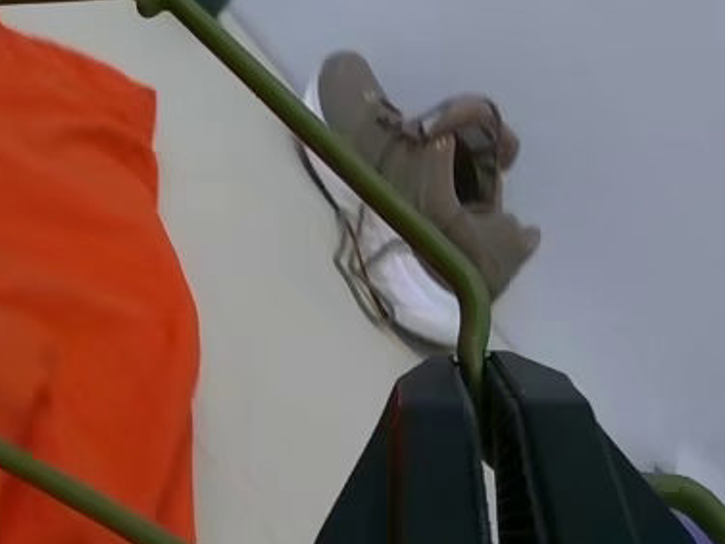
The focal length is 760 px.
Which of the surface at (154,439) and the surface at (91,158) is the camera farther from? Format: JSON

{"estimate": "surface at (91,158)"}

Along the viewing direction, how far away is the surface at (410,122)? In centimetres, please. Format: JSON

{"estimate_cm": 57.0}

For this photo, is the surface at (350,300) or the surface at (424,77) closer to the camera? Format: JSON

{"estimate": "surface at (350,300)"}

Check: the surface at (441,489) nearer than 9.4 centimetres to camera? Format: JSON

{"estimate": true}

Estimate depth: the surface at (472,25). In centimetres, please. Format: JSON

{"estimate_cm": 65.0}

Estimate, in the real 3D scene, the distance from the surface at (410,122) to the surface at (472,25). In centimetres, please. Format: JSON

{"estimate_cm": 13.9}

